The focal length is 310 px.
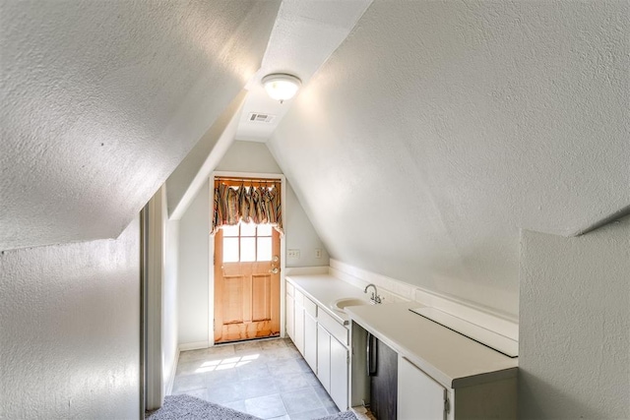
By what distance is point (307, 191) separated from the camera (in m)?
3.38

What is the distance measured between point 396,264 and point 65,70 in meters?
2.42

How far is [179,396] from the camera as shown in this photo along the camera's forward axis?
2.49 m

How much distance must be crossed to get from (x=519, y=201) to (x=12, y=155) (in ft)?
4.88

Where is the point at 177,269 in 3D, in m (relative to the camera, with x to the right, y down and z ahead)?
(-1.55, 0.67, 3.54)

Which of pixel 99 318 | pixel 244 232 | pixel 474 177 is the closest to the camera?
pixel 99 318

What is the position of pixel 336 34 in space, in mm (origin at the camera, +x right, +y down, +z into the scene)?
(99, -818, 1466)

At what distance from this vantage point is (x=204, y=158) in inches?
97.8

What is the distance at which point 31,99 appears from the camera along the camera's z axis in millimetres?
384

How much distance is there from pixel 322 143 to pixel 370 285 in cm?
134

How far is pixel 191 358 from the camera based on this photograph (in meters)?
3.47

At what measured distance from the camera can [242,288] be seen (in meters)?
3.88

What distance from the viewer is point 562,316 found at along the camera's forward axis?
116 cm

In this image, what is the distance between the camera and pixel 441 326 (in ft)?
6.18

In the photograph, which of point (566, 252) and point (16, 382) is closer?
point (16, 382)

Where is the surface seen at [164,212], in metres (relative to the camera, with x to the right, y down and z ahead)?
(-1.18, 0.02, 2.46)

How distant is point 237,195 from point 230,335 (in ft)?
5.66

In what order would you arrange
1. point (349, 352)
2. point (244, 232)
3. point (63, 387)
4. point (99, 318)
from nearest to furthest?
point (63, 387)
point (99, 318)
point (349, 352)
point (244, 232)

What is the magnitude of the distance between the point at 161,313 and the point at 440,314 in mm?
1996

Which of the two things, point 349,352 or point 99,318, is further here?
point 349,352

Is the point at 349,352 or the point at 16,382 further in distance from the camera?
the point at 349,352

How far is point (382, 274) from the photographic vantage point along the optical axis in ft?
9.45

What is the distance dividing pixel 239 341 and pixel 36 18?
13.2ft
